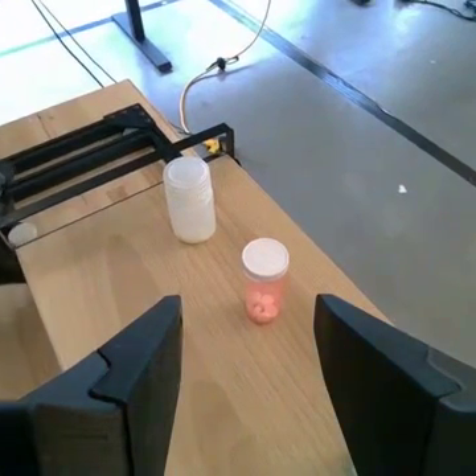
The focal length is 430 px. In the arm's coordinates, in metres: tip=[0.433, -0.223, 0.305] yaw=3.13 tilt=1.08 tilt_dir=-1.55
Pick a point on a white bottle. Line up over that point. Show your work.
White bottle: at (187, 177)
Going straight down, the gripper lands at: (254, 471)
Gap right in the image: about -0.036 m
Gap up in the image: about 0.163 m
Image right, in the arm's axes = (cos(yaw), sin(yaw)) = (cos(3.13), sin(3.13)) = (-1.000, 0.012)
Image up, in the arm's axes = (-sin(yaw), cos(yaw)) = (-0.012, -1.000)
Move = gap right * image right + gap up * image up = -0.036 * (-1.000, 0.012) + 0.163 * (-0.012, -1.000) = (0.034, -0.163) m
New position = tip + move = (0.433, -0.223) + (0.034, -0.163) = (0.467, -0.386) m
Distance to move = sqrt(0.034^2 + (-0.163)^2) = 0.167 m
Lined up before the move (within 0.02 m)? 0.167 >= 0.02, so no
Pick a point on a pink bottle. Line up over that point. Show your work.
Pink bottle: at (266, 253)
Going straight down, the gripper lands at: (254, 471)
Gap right in the image: about 0.013 m
Gap up in the image: about 0.096 m
Image right, in the arm's axes = (cos(yaw), sin(yaw)) = (cos(3.13), sin(3.13)) = (-1.000, 0.012)
Image up, in the arm's axes = (-sin(yaw), cos(yaw)) = (-0.012, -1.000)
Move = gap right * image right + gap up * image up = 0.013 * (-1.000, 0.012) + 0.096 * (-0.012, -1.000) = (-0.014, -0.096) m
New position = tip + move = (0.433, -0.223) + (-0.014, -0.096) = (0.419, -0.319) m
Distance to move = sqrt((-0.014)^2 + (-0.096)^2) = 0.097 m
Lined up before the move (within 0.02 m)? 0.097 >= 0.02, so no
